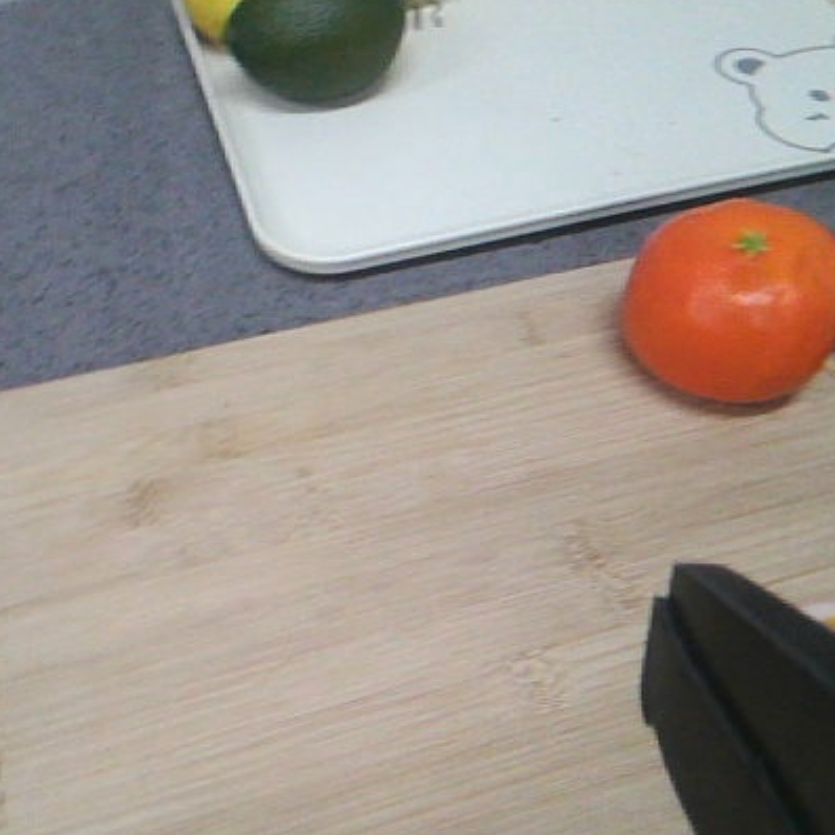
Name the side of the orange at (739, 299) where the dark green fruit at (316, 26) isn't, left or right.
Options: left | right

right

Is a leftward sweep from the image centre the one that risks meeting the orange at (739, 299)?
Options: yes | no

no

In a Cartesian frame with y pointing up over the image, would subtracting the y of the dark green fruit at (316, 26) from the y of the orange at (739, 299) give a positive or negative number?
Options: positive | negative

negative

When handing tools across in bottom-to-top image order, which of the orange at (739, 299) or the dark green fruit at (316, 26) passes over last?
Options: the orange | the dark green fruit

the dark green fruit

